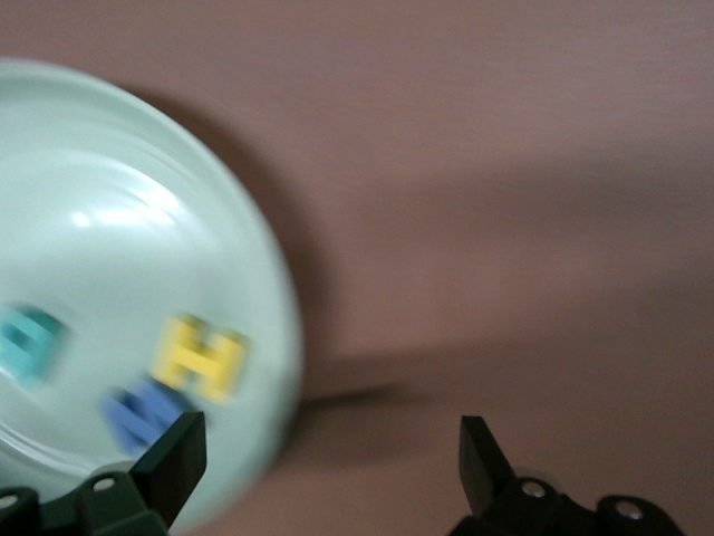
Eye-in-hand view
Tell me if the tool tip is pointed at the blue letter at pixel (140,411) with no more than 5 cm of miss. Yes or no?
No.
